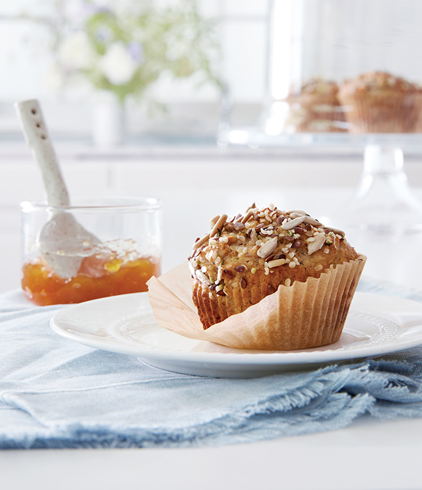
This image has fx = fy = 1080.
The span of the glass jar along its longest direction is 78 mm.
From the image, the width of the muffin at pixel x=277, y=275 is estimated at 76 mm.
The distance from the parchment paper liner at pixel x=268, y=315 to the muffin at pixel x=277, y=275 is 26 mm.
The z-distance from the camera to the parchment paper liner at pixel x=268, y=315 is 464 mm.
